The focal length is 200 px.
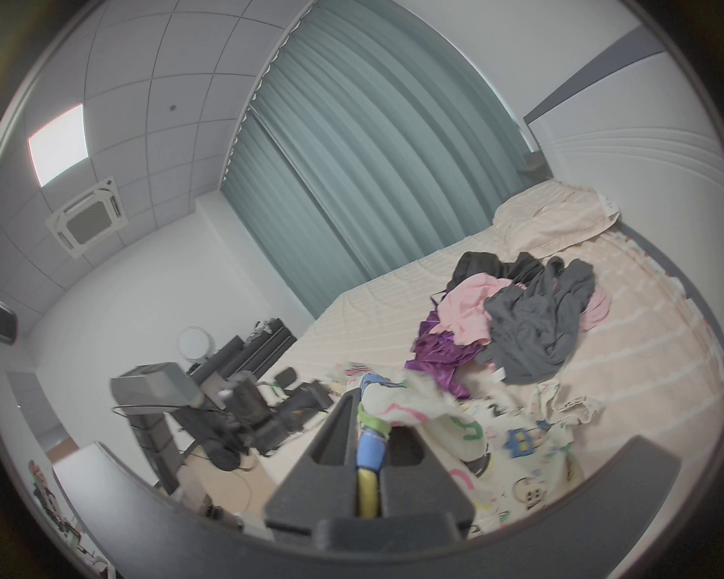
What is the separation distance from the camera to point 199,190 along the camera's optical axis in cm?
227.7

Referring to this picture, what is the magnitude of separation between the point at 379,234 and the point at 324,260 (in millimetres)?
833

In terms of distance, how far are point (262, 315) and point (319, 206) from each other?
6.814 feet

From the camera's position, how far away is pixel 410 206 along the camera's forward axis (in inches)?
59.06

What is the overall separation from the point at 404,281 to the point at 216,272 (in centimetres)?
300.8

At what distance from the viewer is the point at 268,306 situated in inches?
110.29

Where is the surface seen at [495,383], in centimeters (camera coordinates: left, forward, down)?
(-27.5, 32.6, 19.1)

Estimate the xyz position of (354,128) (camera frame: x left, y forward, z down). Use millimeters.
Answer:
(55, 1317, -1318)

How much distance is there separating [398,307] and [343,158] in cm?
140.6

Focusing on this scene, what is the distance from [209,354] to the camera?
90.44 inches

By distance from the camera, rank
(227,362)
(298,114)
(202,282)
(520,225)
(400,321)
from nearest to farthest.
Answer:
1. (520,225)
2. (400,321)
3. (298,114)
4. (227,362)
5. (202,282)

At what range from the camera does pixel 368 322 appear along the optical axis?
1003 mm

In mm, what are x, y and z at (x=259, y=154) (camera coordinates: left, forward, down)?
(1205, 1878, -1615)

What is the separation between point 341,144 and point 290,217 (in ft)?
3.563

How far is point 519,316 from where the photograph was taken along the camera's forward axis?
1.132ft

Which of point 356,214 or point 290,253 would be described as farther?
point 290,253

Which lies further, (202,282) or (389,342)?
(202,282)

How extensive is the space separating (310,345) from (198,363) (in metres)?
2.222

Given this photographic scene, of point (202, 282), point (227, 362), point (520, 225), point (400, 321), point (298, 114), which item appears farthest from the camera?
point (202, 282)

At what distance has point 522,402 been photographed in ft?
0.834

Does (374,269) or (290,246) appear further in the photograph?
(290,246)

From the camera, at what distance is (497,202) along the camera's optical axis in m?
1.193

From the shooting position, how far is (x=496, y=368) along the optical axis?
1.048 feet
